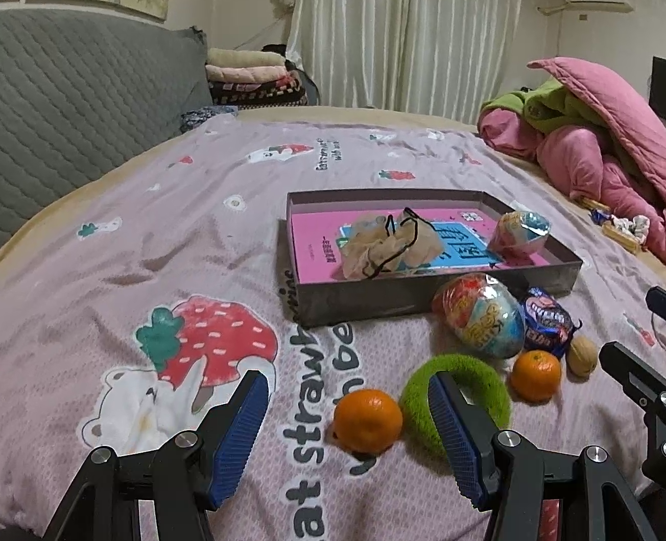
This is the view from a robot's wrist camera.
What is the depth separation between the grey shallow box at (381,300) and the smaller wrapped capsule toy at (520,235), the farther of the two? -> 5.8 centimeters farther.
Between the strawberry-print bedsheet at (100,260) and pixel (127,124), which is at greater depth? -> Probably pixel (127,124).
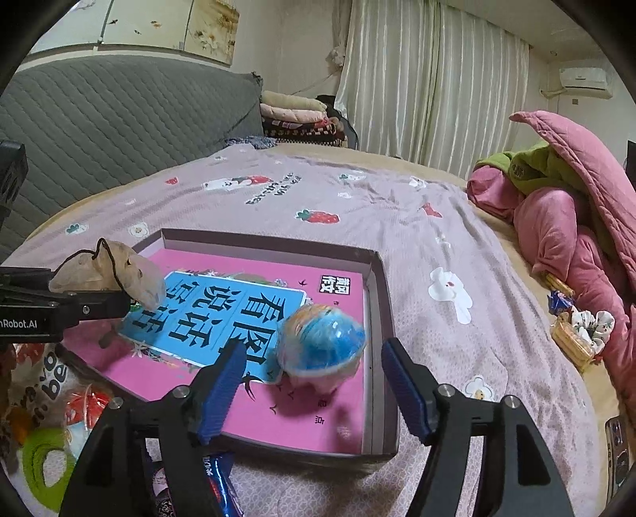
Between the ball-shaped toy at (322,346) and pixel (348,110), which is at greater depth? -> Probably pixel (348,110).
